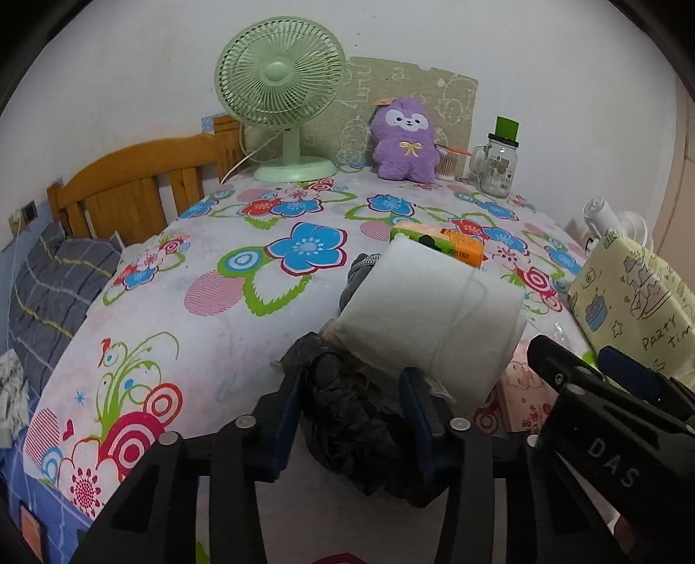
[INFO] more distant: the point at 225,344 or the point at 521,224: The point at 521,224
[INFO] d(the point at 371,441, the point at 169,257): 286 mm
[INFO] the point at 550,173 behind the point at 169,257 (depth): 315 mm
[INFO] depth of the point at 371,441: 87 mm
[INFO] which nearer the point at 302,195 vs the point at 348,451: The point at 348,451
